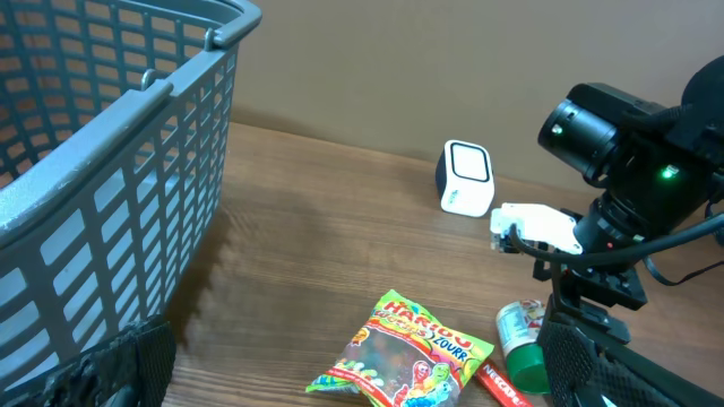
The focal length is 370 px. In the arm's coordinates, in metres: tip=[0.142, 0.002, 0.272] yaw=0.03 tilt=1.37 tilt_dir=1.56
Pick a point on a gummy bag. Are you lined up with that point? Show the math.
Gummy bag: at (408, 362)
Where the gripper would land if it went straight down: below the image
Gap right in the image ≈ 0.104 m
Gap up in the image ≈ 0.137 m
Image right, in the arm's axes = (cos(yaw), sin(yaw)) = (cos(0.03), sin(0.03)) = (1.000, 0.030)
Image up, in the arm's axes = (-sin(yaw), cos(yaw)) = (-0.030, 1.000)
Move = gap right · image right + gap up · image up = 0.104 · (1.000, 0.030) + 0.137 · (-0.030, 1.000) = (0.100, 0.140) m
Goal = tip + move = (0.142, 0.002) + (0.100, 0.140) = (0.242, 0.142) m
Length of the move = √(0.100² + 0.140²) = 0.172 m
Lined up (within 0.02 m)? 0.172 ≥ 0.02, so no
